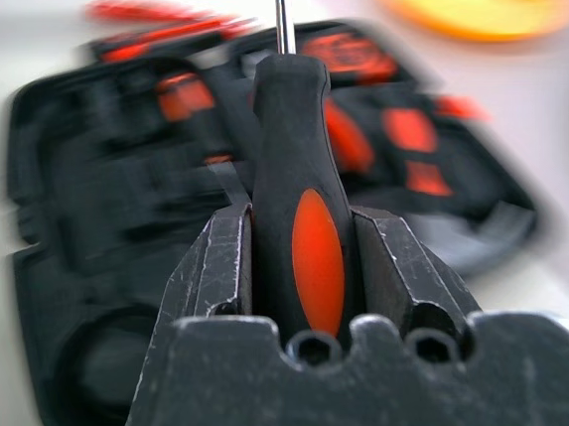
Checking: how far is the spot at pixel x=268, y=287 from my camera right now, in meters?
0.080 meters
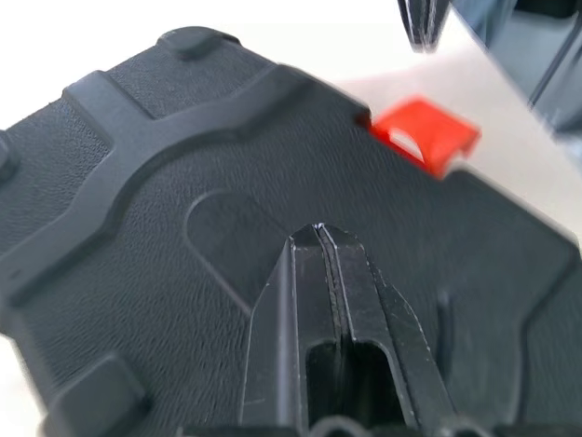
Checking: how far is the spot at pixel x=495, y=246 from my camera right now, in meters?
0.104 meters
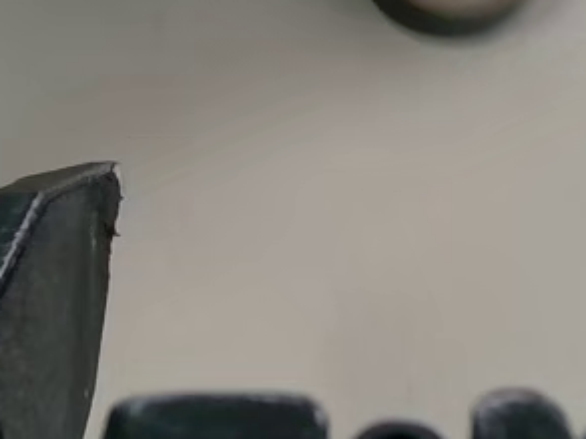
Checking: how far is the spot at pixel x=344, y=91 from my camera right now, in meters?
0.198 meters
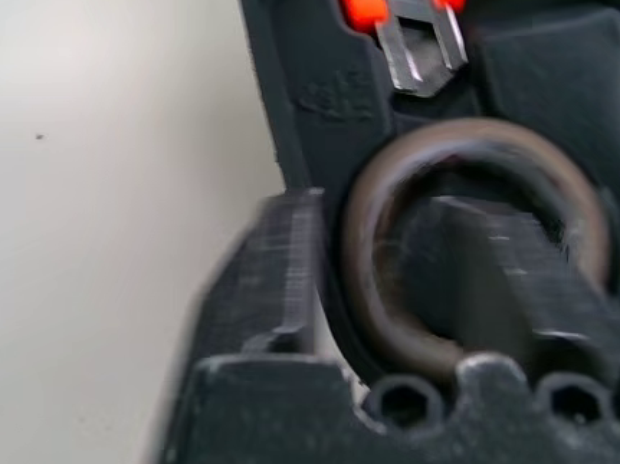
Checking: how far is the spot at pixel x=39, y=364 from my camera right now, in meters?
0.144 meters
